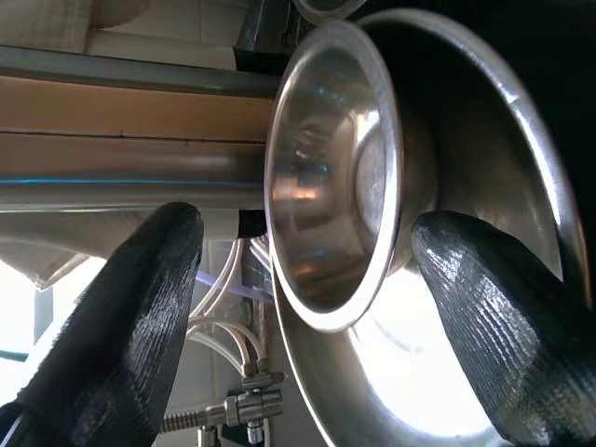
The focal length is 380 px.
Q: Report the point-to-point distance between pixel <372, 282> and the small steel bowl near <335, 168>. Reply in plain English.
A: The real-world distance between pixel <372, 282> and the small steel bowl near <335, 168> is approximately 0.073 meters.
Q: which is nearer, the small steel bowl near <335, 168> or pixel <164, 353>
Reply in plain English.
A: Depth-wise, of the small steel bowl near <335, 168> and pixel <164, 353>, the nearer is pixel <164, 353>.
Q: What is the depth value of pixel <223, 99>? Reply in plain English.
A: Seen from the camera, pixel <223, 99> lies at a depth of 0.269 meters.
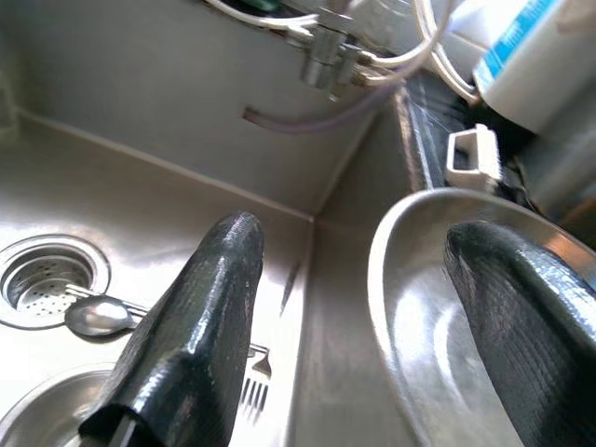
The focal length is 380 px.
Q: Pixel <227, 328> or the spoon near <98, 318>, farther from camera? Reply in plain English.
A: In this photo, of pixel <227, 328> and the spoon near <98, 318>, the more distant one is the spoon near <98, 318>.
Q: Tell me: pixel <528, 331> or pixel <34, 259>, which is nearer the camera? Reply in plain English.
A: In the comparison between pixel <528, 331> and pixel <34, 259>, the closer to the camera is pixel <528, 331>.
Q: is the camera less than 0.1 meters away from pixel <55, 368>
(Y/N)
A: N
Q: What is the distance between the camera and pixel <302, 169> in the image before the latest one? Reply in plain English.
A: Pixel <302, 169> in the image before the latest one lies at roughly 0.171 meters from the camera.
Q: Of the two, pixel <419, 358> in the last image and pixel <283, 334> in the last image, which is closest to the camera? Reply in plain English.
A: Weighing pixel <419, 358> in the last image against pixel <283, 334> in the last image for camera distance, the nearer is pixel <419, 358> in the last image.
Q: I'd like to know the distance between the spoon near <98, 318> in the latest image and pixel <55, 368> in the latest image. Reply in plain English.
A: From the spoon near <98, 318> in the latest image to pixel <55, 368> in the latest image it is 0.053 meters.
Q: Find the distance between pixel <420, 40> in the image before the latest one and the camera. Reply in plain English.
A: The picture puts pixel <420, 40> in the image before the latest one at a depth of 0.104 meters.
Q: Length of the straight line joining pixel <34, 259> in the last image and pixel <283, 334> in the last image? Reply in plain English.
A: The distance separating pixel <34, 259> in the last image and pixel <283, 334> in the last image is roughly 0.271 meters.
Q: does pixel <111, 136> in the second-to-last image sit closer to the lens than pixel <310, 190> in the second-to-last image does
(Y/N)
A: N
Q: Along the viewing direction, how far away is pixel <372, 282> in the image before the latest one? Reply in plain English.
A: From the look of it, pixel <372, 282> in the image before the latest one is 0.107 meters from the camera.
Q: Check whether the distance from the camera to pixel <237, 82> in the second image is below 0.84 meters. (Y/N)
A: Y
